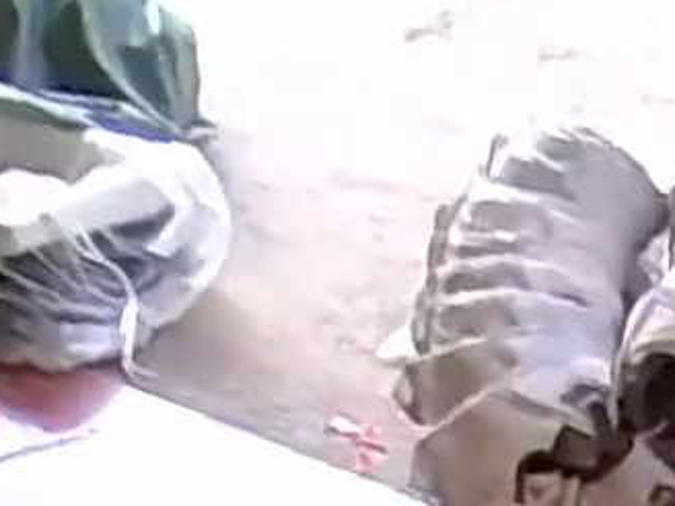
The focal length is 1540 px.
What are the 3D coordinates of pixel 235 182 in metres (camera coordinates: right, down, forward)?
(-0.148, -0.104, 2.281)

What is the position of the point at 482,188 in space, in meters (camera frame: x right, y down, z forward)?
(0.122, -0.054, 1.291)

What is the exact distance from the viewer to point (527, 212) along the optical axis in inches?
48.86

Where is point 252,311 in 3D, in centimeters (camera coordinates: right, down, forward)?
(-10.6, 7.4, 194.2)

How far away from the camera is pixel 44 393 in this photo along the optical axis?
1742 mm

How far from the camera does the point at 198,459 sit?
1.589 m

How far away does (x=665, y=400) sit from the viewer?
1056 millimetres

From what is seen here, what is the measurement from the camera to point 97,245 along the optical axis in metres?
1.793

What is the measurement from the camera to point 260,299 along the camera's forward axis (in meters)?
1.979

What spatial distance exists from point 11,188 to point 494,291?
89.6 centimetres

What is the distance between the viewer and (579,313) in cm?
117.1

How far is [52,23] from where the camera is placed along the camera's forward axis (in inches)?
85.54

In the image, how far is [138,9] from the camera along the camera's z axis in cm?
224.9
